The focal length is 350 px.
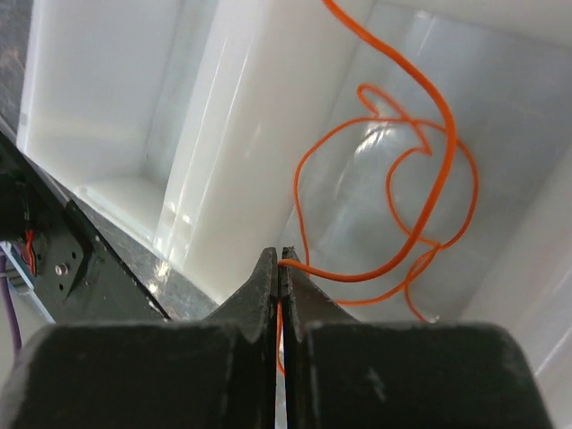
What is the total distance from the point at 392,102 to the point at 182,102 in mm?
134

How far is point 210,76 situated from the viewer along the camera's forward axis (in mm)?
119

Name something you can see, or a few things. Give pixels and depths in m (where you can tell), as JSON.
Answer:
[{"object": "tray wall", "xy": [241, 134], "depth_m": 0.125}, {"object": "orange cable", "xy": [421, 179]}]

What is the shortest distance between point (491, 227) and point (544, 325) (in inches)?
1.76

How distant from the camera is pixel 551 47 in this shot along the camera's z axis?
0.132m

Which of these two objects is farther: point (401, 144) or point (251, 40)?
point (401, 144)

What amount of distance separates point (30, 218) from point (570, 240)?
391mm

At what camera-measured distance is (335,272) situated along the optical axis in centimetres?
18.7

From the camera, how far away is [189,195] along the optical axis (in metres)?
0.131

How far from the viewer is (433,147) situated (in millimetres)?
157

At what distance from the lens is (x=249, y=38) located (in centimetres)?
11.1

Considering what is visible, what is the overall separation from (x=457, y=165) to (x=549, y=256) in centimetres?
5.2

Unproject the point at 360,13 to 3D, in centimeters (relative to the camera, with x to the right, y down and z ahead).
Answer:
(3.3, -8.9, 15.4)

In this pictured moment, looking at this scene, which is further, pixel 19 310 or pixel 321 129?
pixel 19 310

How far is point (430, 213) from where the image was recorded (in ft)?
0.528

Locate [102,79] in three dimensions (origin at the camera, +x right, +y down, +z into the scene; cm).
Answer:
(-10.4, -7.6, 19.7)

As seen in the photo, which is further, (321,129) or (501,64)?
(321,129)

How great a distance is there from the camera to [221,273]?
162 millimetres
